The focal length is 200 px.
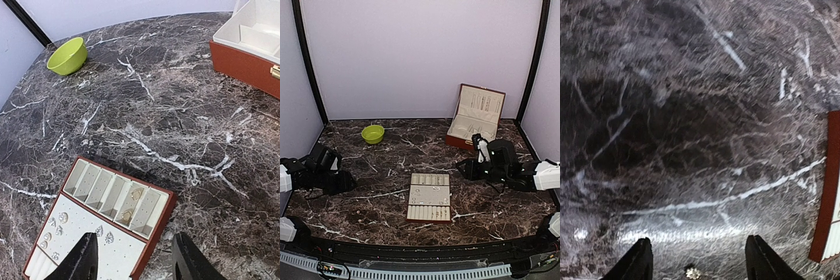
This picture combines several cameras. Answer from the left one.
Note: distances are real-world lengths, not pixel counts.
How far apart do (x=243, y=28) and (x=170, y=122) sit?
0.673 ft

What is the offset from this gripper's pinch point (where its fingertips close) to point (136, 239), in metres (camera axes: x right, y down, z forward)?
(0.000, 0.053, 0.101)

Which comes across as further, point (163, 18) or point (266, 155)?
point (163, 18)

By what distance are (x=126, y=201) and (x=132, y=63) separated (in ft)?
0.903

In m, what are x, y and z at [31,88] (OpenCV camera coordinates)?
(-0.334, -0.158, 0.539)

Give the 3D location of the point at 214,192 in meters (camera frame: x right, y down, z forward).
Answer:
(0.084, 0.058, 0.209)

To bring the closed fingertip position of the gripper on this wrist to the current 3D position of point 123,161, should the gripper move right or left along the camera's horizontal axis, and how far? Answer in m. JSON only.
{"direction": "left", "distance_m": 0.021}

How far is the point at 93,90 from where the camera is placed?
39.0 cm

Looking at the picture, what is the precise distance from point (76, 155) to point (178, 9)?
17.08 inches

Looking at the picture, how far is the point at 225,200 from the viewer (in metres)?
0.199

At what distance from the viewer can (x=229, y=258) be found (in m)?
0.167

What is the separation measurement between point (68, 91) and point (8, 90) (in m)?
0.410

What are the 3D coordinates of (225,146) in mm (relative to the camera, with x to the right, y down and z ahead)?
(105, 7, 229)

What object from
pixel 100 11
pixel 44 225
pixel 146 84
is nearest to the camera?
pixel 44 225

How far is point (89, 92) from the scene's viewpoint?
392mm

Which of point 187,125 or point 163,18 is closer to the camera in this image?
point 187,125

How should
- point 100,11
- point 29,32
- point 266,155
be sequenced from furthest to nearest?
1. point 29,32
2. point 100,11
3. point 266,155

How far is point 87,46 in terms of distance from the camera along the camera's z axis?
0.511 metres

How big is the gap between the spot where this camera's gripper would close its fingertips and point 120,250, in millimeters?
122

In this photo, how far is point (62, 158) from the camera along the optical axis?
33.1 centimetres

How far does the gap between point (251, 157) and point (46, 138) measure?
364mm

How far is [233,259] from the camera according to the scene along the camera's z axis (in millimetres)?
165

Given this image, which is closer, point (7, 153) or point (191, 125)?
point (191, 125)

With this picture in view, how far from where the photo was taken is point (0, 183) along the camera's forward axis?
1.246 feet

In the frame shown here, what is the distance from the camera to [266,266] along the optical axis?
14.7 cm

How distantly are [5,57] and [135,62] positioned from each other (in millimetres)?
574

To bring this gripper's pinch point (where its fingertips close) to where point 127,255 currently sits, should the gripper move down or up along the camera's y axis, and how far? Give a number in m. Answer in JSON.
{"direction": "down", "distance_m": 0.071}
